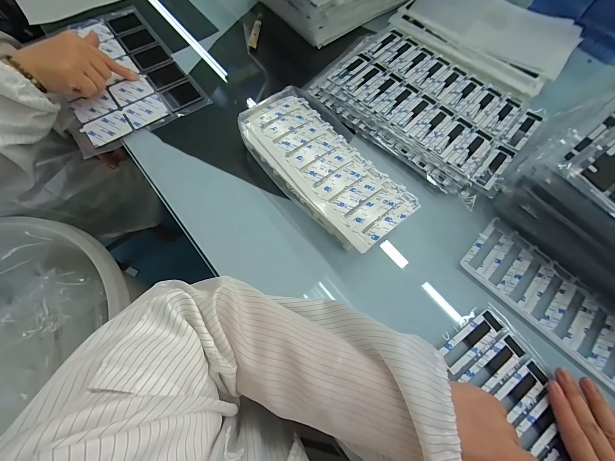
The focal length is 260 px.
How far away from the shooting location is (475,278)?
0.327 meters

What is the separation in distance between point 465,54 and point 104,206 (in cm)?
86.3

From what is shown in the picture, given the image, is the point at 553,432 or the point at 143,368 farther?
the point at 553,432

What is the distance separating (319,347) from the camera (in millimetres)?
232

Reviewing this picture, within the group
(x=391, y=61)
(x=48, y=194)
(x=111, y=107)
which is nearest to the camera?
(x=111, y=107)

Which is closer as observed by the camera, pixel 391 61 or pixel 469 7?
pixel 391 61

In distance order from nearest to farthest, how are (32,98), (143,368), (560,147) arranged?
(143,368)
(560,147)
(32,98)

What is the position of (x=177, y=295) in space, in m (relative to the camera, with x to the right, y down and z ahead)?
(-0.110, 0.055, 0.221)

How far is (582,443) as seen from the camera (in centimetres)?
25.1

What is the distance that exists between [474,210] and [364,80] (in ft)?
0.859

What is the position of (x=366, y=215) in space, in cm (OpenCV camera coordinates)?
(7.0, -1.8, 30.9)

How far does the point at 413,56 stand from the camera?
44.4 centimetres

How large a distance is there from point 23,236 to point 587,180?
37.88 inches

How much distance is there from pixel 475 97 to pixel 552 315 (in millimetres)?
334

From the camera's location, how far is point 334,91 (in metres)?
0.411

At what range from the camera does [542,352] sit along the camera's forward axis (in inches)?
11.77

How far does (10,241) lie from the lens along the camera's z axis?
56.4 centimetres

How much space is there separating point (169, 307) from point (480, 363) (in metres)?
0.325

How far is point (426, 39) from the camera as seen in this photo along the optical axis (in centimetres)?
46.6

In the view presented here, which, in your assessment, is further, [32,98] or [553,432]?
[32,98]

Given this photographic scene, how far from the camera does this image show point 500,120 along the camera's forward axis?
1.310 ft

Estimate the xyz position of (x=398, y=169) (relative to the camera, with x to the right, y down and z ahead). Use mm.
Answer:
(139, -94, 395)

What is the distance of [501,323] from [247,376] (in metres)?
0.292
